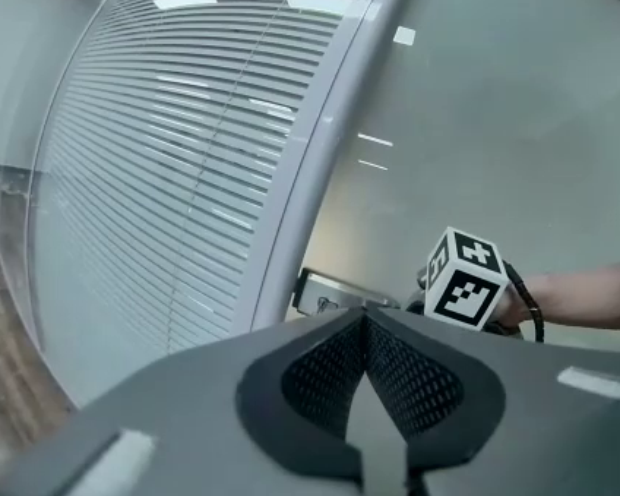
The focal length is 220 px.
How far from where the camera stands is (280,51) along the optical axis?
28.7 cm

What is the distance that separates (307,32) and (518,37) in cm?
42.3

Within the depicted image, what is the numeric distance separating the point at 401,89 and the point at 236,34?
33.4 centimetres

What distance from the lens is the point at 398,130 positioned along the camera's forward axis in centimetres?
29.4

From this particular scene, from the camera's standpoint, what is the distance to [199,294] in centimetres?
38.4

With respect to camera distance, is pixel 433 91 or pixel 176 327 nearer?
pixel 433 91

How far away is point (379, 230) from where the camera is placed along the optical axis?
32.9 centimetres

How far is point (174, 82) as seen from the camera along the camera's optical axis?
1.147 feet

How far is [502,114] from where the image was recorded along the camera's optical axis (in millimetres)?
231

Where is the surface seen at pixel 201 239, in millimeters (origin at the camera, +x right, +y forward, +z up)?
(-180, 367, 10)

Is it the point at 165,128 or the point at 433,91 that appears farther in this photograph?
the point at 165,128

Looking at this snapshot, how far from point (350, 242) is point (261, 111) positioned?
25.0 cm

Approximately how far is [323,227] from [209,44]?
42.5 cm

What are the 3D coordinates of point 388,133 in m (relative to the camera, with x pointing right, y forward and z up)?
(0.118, 0.300, 0.179)

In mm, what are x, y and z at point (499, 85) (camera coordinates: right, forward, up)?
(316, 220, 273)

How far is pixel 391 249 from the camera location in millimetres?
328

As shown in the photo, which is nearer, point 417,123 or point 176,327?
point 417,123

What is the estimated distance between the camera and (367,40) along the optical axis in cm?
23.0

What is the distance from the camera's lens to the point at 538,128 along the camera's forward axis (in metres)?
0.211

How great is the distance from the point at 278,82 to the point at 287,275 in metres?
0.300

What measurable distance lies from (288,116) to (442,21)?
35.4cm
